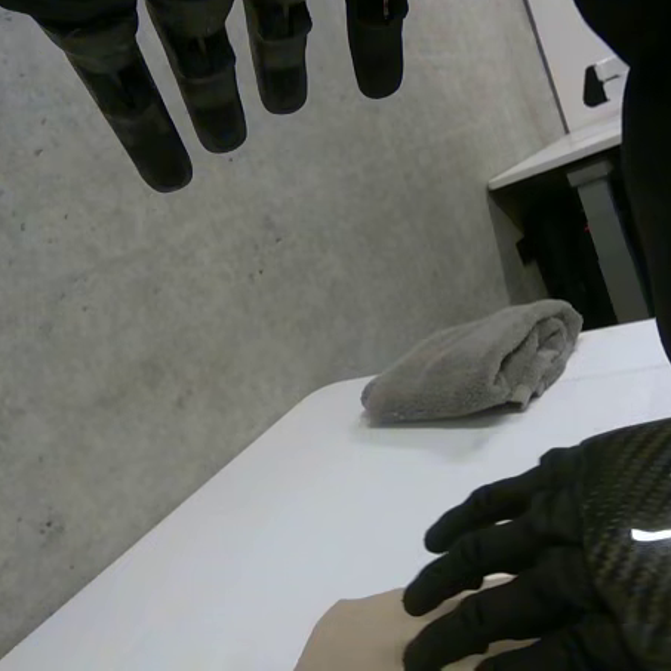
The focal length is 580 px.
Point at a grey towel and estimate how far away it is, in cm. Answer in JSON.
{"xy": [476, 362], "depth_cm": 56.9}
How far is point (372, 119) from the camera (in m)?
1.268
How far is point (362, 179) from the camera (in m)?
1.190
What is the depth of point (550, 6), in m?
2.272
